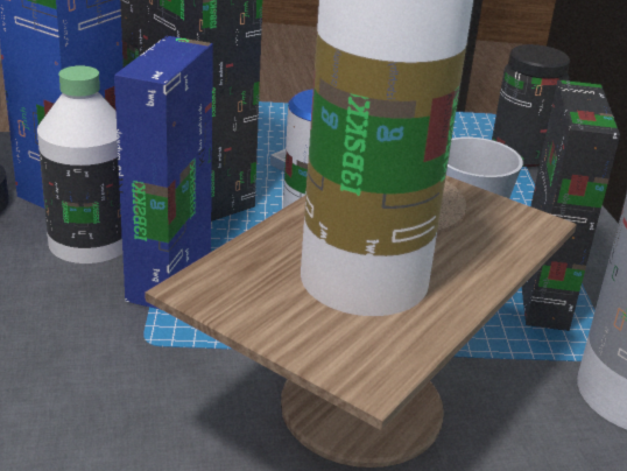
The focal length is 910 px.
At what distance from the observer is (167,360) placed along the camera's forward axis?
65.7cm

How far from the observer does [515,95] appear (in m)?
0.915

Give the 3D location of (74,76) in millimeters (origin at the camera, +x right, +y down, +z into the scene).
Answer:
(-184, -122, 696)

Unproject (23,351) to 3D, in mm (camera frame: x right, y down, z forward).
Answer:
(-208, 83, 656)

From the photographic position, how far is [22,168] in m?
0.814

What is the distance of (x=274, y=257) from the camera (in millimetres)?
550

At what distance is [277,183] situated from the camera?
0.889 metres

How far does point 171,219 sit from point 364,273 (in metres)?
0.222

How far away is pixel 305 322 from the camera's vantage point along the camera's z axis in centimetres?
49.8

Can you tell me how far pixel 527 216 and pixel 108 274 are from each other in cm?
34.1

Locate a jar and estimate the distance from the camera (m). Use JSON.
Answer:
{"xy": [528, 99], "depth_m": 0.910}

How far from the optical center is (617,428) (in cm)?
62.7

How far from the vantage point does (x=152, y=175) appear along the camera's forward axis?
64.4 centimetres
